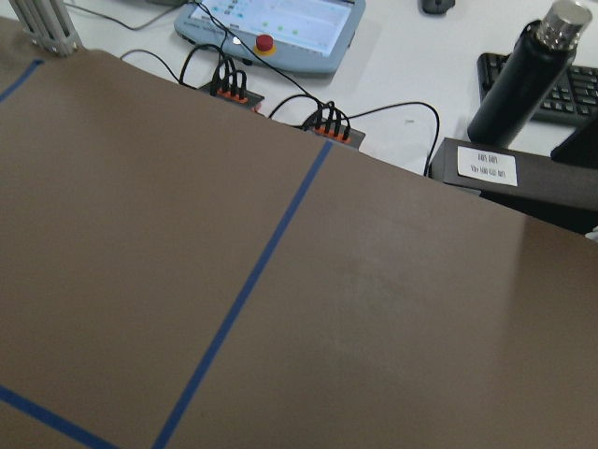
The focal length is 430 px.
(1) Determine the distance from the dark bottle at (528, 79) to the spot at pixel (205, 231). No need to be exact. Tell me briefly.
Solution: Just about 42 centimeters.
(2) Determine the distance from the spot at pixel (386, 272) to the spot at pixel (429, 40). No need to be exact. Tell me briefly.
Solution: Just about 49 centimeters.
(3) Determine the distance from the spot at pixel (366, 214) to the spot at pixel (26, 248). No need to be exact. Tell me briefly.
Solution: Just about 35 centimeters.
